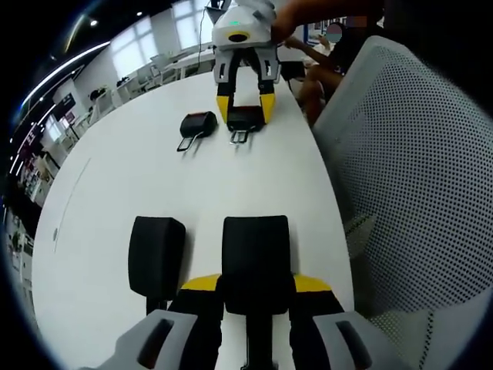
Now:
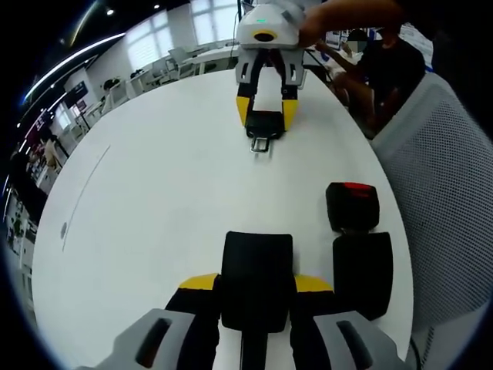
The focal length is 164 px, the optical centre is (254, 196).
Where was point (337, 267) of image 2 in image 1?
[225, 246]
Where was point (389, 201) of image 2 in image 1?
[326, 180]
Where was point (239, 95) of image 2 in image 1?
moved
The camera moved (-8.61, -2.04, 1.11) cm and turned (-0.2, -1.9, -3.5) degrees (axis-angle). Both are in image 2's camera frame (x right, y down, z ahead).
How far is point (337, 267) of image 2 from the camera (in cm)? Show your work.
Same point in image 1: (225, 246)
Lens distortion: too large to triangulate
Depth ≈ 10.9 cm
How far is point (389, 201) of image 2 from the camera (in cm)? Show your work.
Same point in image 1: (326, 180)
Lens distortion: too large to triangulate
Depth ≈ 15.9 cm
